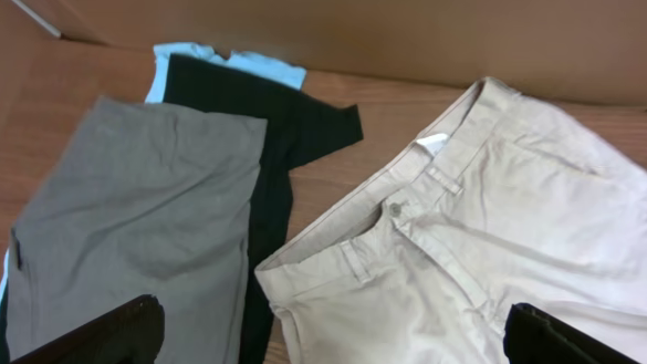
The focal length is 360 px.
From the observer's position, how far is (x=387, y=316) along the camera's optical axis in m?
0.43

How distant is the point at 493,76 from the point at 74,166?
575 millimetres

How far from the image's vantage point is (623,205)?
44.4 centimetres

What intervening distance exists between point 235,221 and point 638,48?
0.50m

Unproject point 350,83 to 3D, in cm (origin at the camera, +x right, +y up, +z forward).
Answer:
(3.9, 14.4, 52.8)

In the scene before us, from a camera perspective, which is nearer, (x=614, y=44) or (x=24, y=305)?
(x=614, y=44)

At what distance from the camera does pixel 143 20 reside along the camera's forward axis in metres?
0.50

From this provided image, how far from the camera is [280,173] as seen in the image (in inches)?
18.60

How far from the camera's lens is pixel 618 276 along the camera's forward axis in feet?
1.38

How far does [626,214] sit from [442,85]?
0.952 feet

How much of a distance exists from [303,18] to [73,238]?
0.39 metres

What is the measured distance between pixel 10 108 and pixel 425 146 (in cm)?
62.4

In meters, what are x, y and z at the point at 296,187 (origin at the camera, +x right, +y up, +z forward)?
(-0.035, -0.008, 0.490)

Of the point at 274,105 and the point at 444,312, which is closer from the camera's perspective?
the point at 444,312

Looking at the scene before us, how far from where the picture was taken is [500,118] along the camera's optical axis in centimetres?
49.2

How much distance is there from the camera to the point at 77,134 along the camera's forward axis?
1.680 ft

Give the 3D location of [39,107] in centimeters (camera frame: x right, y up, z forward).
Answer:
(-43.1, 11.2, 55.9)

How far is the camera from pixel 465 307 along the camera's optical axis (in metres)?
0.43

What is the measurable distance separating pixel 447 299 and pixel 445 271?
3.3 cm

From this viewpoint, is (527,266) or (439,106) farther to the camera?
(439,106)

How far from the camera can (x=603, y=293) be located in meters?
0.42
